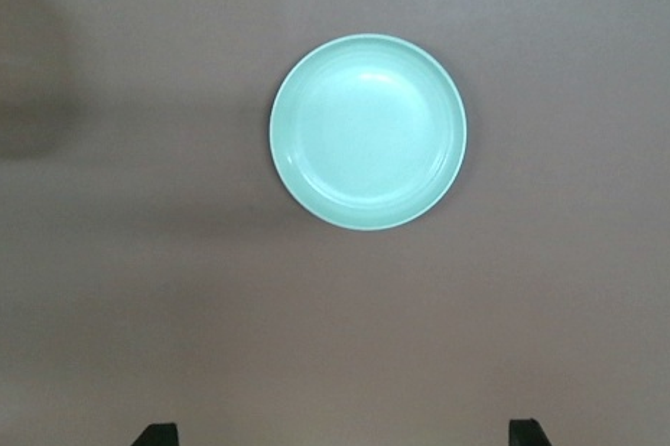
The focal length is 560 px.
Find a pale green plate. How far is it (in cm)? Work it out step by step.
Pixel: (367, 124)
Edges: (270, 132), (465, 132)
Size in pixels = 465 - 270 = 195 px
Physical size ≈ 19.6 cm
Distance from the camera = focal length · physical size / size in pixels = 560 · 19.6 / 195 = 56.3 cm
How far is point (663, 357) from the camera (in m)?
0.69
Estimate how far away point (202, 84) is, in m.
0.56
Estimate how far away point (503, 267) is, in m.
0.64
